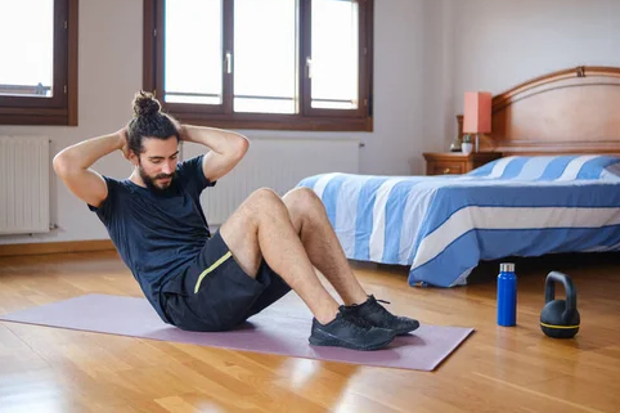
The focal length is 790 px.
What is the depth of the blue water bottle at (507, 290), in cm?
284.6
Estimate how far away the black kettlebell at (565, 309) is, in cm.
262.5
